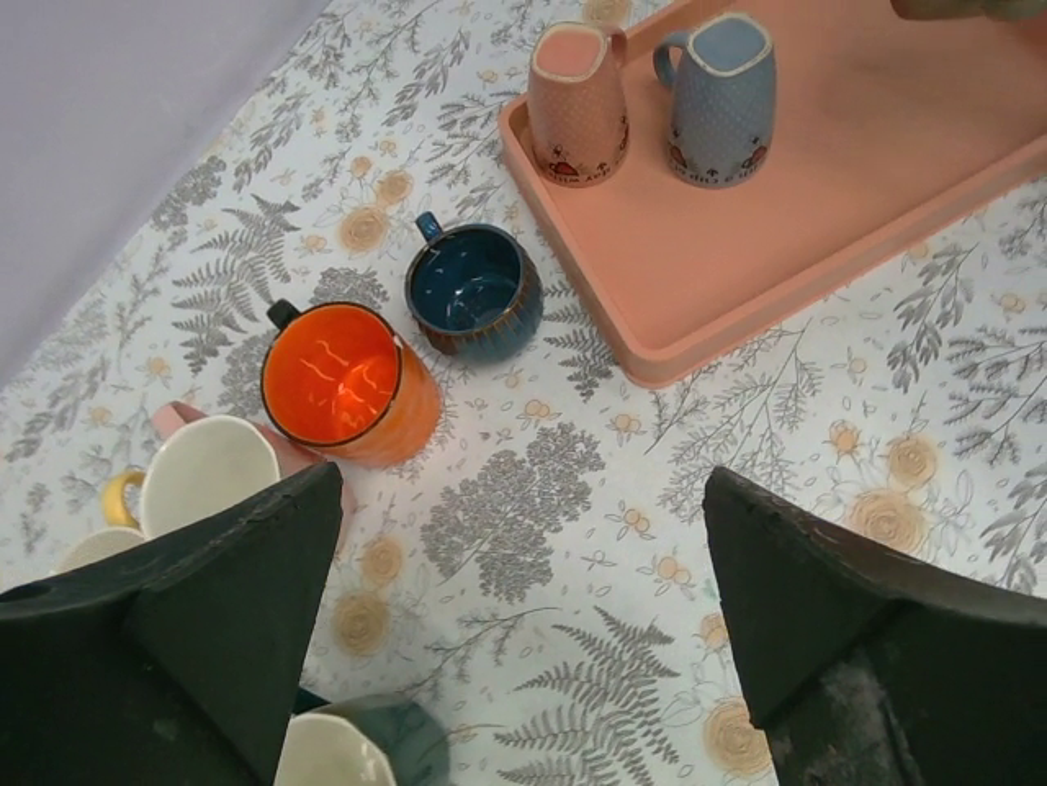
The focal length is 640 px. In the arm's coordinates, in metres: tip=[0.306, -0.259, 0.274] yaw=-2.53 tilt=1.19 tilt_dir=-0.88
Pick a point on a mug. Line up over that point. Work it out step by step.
Mug: at (722, 126)
Where the gripper would land: (598, 562)
Error right in the picture ≈ 0.086 m
Error up in the picture ≈ 0.245 m
Picture right, in the arm's axes = (cos(yaw), sin(yaw)) = (cos(-2.53), sin(-2.53)) = (-0.819, -0.574)
Picture up, in the arm's axes = (-sin(yaw), cos(yaw)) = (0.574, -0.819)
Move = error right × picture right + error up × picture up = 0.086 × (-0.819, -0.574) + 0.245 × (0.574, -0.819) = (0.070, -0.250) m
Target = tip + move = (0.306, -0.259) + (0.070, -0.250) = (0.376, -0.509) m
Distance to move = √(0.070² + (-0.250)²) = 0.260 m
Lined up before moving (within 0.02 m)? 0.260 ≥ 0.02, so no
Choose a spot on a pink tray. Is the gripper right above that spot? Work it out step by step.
Pink tray: at (910, 121)
Where the gripper would land: (598, 562)
Error right in the picture ≈ 0.215 m
Error up in the picture ≈ 0.279 m
Picture right, in the arm's axes = (cos(yaw), sin(yaw)) = (cos(-2.53), sin(-2.53)) = (-0.819, -0.574)
Picture up, in the arm's axes = (-sin(yaw), cos(yaw)) = (0.574, -0.819)
Move = error right × picture right + error up × picture up = 0.215 × (-0.819, -0.574) + 0.279 × (0.574, -0.819) = (-0.016, -0.352) m
Target = tip + move = (0.306, -0.259) + (-0.016, -0.352) = (0.290, -0.611) m
Distance to move = √((-0.016)² + (-0.352)²) = 0.352 m
Lined up (within 0.02 m)? 0.352 ≥ 0.02, so no
